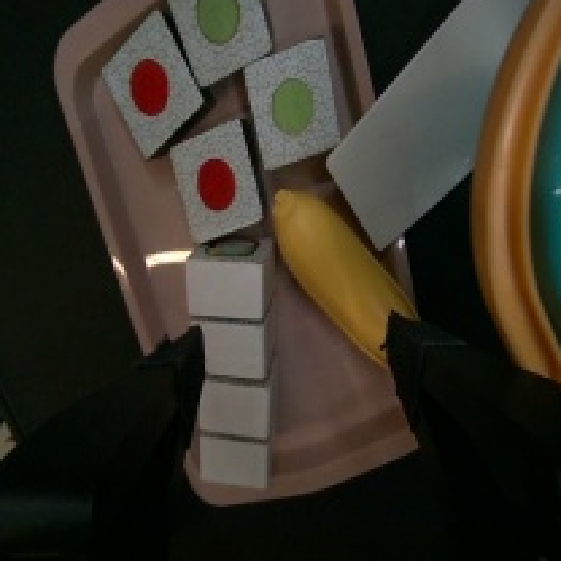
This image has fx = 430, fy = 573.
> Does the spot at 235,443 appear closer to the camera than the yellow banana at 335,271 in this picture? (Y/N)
N
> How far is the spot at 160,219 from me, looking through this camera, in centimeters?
23.4 cm or so.
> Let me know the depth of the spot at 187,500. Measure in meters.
Somewhere near 0.279 m.
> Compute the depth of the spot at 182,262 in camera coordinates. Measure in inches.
9.4 in from the camera.
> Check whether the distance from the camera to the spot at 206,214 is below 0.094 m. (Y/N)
N
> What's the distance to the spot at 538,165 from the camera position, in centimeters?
I'd estimate 8.8 cm.
